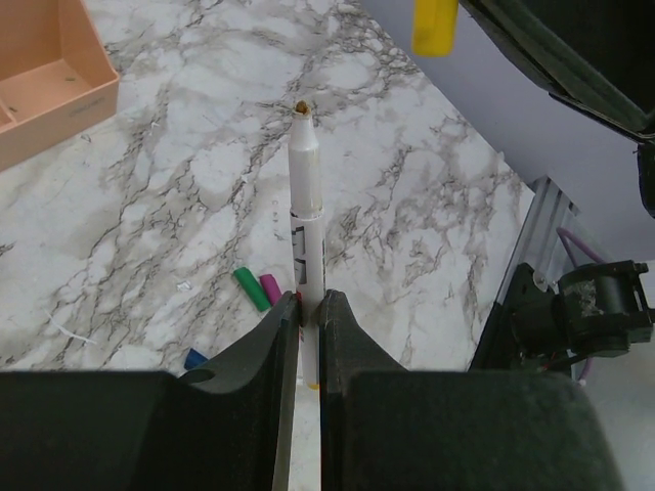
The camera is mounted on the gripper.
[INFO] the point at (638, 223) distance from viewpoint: 64.1 cm.
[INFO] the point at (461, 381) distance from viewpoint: 3.4 cm.
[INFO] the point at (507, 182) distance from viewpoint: 61.4 cm.
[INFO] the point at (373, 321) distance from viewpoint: 39.6 cm.
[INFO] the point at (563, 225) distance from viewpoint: 64.7 cm.
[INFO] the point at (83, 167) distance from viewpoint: 31.2 cm.
